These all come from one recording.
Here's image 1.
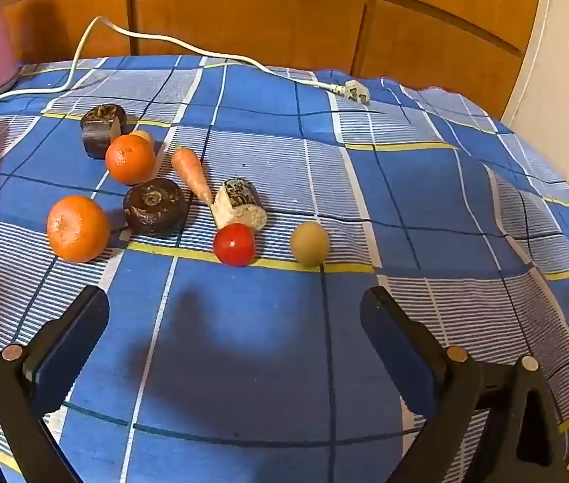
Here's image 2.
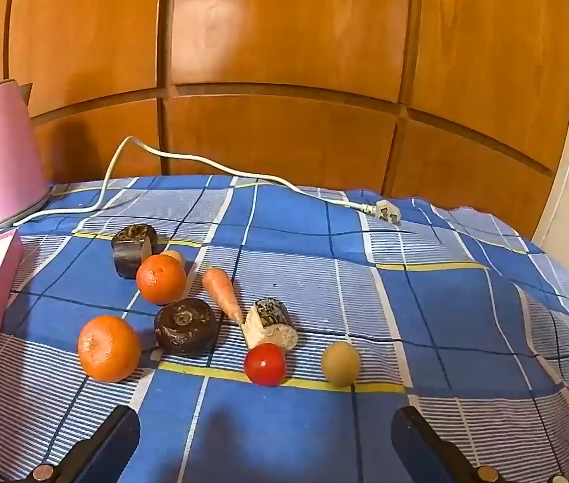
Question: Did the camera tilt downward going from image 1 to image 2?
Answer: no

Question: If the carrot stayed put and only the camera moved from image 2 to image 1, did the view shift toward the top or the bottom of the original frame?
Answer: the bottom

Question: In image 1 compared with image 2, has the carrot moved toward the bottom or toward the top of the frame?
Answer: toward the top

